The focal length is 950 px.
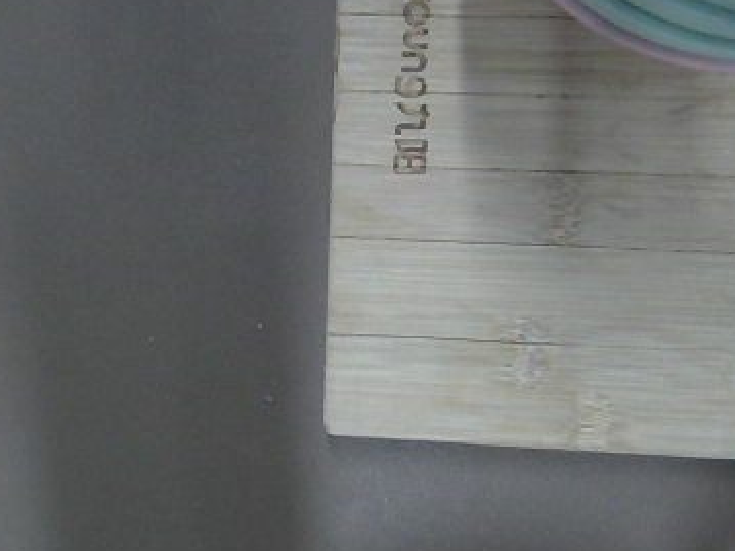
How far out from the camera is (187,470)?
12.61 inches

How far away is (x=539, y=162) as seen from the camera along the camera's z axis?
0.289m

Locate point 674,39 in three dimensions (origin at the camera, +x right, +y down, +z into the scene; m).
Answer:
(0.066, -0.050, 0.209)

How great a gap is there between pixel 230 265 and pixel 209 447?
0.063 metres

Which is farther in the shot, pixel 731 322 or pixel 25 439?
pixel 25 439

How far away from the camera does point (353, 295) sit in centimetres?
29.7

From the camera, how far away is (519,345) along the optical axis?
0.970 ft

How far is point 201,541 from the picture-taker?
1.059 feet

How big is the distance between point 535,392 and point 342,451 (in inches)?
2.66

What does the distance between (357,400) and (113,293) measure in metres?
0.090

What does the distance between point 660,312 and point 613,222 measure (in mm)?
31

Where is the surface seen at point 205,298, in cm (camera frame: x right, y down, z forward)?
(-5.4, 0.8, 31.4)

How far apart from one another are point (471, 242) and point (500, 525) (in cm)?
9.7

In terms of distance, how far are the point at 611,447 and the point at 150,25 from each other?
0.652 ft

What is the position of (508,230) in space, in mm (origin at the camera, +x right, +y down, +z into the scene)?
(43, -14, 292)

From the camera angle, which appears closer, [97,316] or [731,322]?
[731,322]

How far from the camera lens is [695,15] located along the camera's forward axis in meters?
0.191

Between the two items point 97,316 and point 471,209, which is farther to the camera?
point 97,316

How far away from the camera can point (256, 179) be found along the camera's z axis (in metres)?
0.309

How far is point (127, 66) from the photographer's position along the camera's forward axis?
307mm

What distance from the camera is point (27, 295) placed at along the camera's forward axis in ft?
1.039
